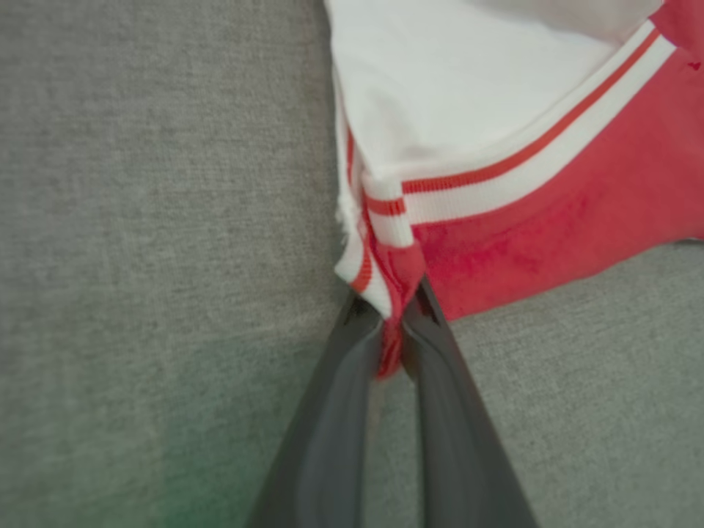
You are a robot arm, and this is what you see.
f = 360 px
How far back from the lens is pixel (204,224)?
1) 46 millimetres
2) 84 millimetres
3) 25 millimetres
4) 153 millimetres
2
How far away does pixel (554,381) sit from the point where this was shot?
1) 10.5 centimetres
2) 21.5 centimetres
1
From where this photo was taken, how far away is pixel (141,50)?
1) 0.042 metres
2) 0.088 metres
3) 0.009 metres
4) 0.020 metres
2
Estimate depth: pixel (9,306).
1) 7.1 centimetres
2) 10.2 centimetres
1
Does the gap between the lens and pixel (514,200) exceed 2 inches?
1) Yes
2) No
1
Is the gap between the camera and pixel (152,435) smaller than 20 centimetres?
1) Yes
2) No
1
